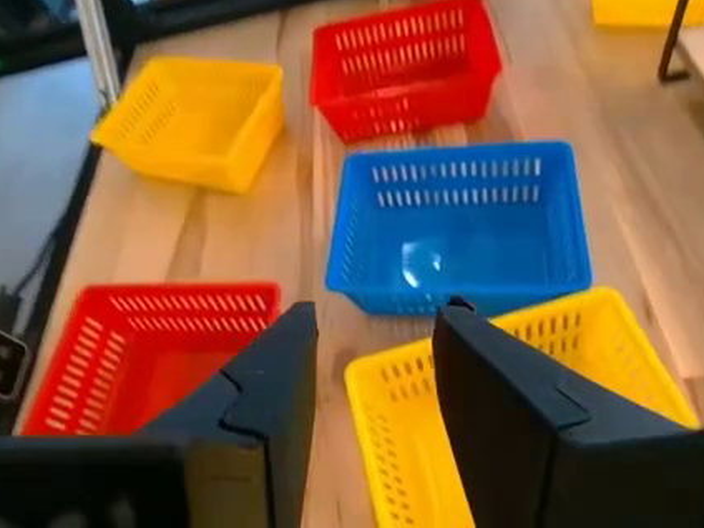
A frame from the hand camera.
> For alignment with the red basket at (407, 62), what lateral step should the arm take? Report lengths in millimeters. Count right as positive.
+65
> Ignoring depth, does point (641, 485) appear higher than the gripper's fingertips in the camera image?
no
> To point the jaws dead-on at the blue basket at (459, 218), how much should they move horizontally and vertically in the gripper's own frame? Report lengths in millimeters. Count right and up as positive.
(+87, -77)
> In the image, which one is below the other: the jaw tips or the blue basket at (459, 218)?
the jaw tips
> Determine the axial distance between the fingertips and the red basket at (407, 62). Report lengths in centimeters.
43.9
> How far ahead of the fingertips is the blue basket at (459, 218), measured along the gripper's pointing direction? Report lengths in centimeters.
28.3
